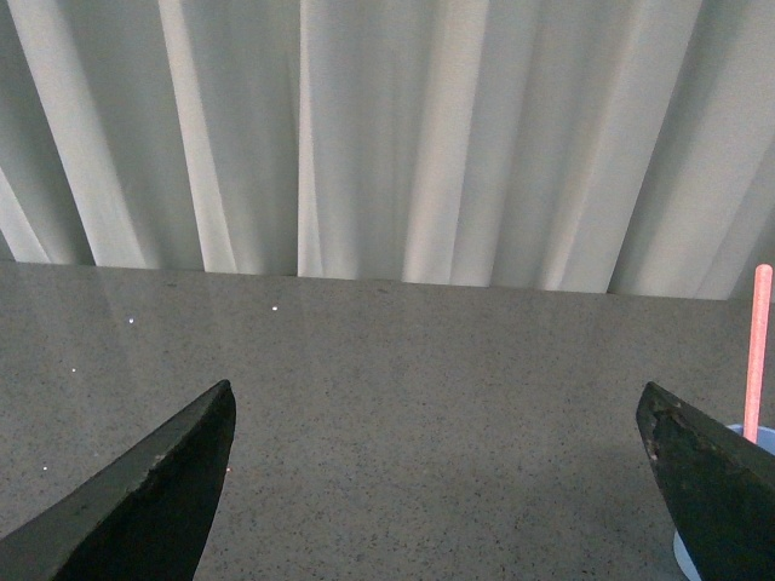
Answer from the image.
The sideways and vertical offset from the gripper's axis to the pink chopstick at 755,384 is 21.7 centimetres to the right and 12.3 centimetres down.
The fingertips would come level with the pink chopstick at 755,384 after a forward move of 15.0 centimetres.
